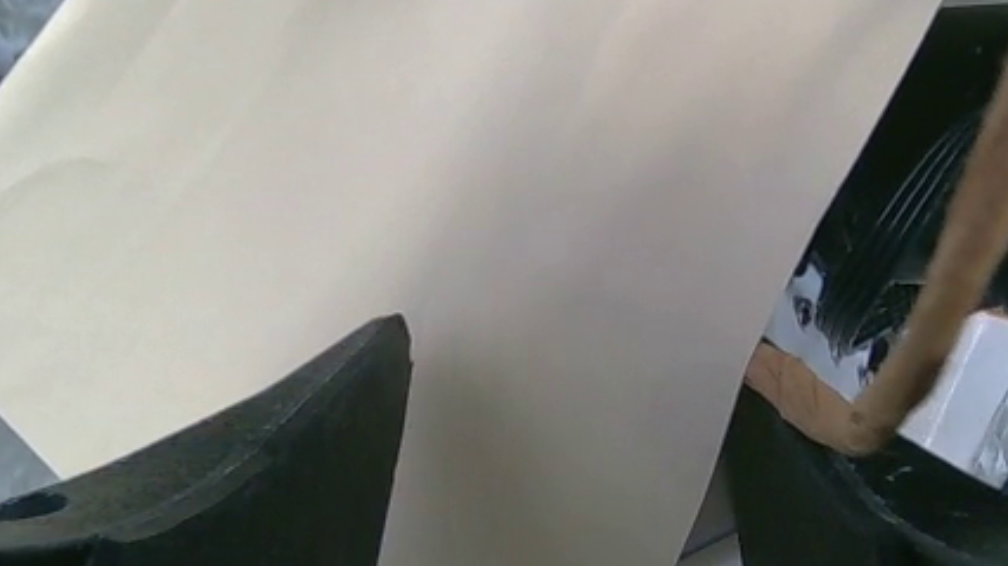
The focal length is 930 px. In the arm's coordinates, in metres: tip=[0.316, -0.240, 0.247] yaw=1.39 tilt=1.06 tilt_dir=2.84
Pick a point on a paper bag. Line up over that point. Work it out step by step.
Paper bag: pixel (505, 27)
Where the gripper would land: (562, 345)
Offset right in the image ≈ -0.008 m
Offset up in the image ≈ 0.063 m
Image right, in the arm's axes = (cos(yaw), sin(yaw)) = (cos(1.39), sin(1.39)) = (0.180, 0.984)
Image up, in the arm's axes = (-sin(yaw), cos(yaw)) = (-0.984, 0.180)
Move = offset right * image right + offset up * image up = -0.008 * (0.180, 0.984) + 0.063 * (-0.984, 0.180) = (-0.063, 0.003) m
Goal = tip + move = (0.316, -0.240) + (-0.063, 0.003) = (0.253, -0.237) m
Length of the move = sqrt((-0.063)^2 + 0.003^2) = 0.063 m
Lined up already (within 0.02 m)? 0.063 >= 0.02, so no
